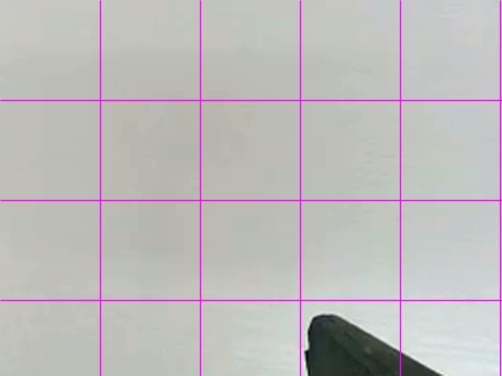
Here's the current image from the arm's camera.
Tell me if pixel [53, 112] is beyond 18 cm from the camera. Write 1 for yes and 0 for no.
1
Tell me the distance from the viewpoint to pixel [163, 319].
Depth: 37.9 cm.
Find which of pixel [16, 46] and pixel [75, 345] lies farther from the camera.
Pixel [16, 46] is the more distant one.
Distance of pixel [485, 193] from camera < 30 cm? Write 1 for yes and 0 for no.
0
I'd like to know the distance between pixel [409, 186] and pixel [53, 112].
approx 19.2 cm
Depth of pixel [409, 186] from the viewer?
Close to 39.9 cm.
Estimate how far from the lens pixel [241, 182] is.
The depth is 40.4 cm.
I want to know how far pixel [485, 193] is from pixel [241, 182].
approx 11.6 cm
